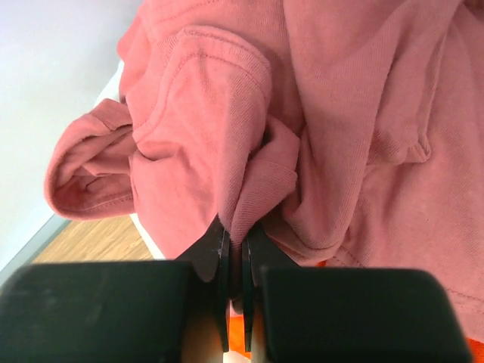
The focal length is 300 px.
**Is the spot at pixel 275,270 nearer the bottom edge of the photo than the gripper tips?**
yes

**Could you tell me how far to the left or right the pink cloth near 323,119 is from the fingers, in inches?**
right 1.3

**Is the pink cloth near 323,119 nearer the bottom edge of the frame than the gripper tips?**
no

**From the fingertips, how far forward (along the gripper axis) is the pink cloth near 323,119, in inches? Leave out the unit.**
0.3

